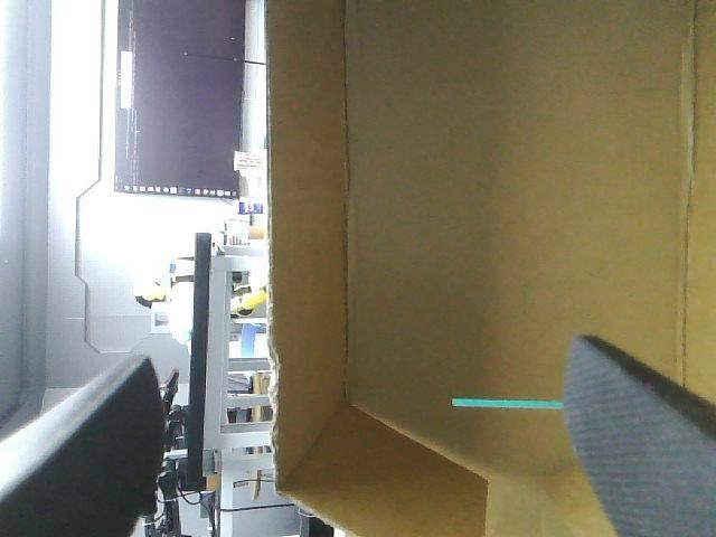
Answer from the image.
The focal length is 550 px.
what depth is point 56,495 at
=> ~8.2cm
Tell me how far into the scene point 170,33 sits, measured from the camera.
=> ~449.6cm
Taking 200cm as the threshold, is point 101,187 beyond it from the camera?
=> yep
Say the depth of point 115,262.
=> ~449.8cm
